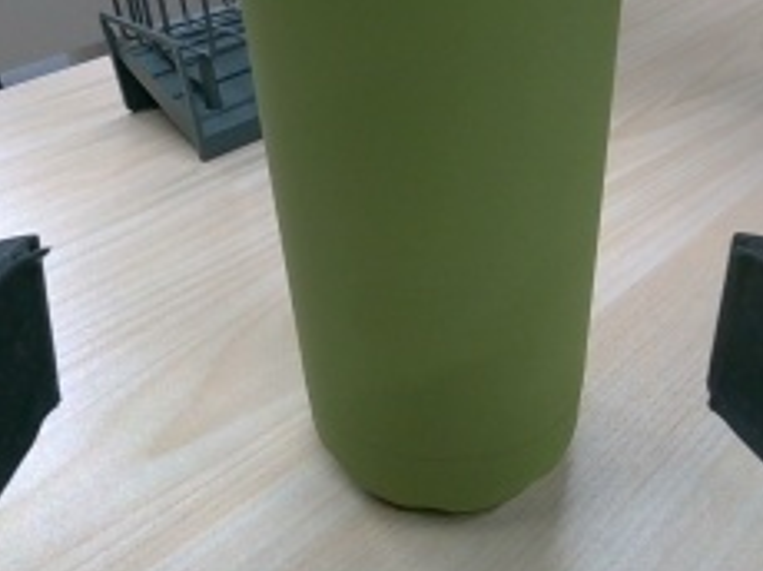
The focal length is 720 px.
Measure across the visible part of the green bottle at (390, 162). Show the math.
True size ≈ 6.3 cm
Edge pixels: (270, 162), (605, 162)
Size in pixels = 605 − 270 = 335 px
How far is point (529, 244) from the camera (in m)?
0.132
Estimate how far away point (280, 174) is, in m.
0.142
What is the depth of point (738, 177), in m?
0.291
